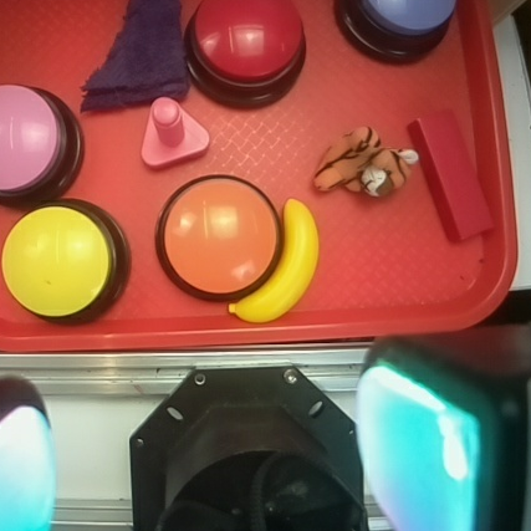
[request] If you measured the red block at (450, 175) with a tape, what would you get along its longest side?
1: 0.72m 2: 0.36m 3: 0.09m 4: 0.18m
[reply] 3
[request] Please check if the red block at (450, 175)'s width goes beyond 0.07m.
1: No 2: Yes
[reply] 1
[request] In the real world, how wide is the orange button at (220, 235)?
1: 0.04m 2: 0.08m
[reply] 2
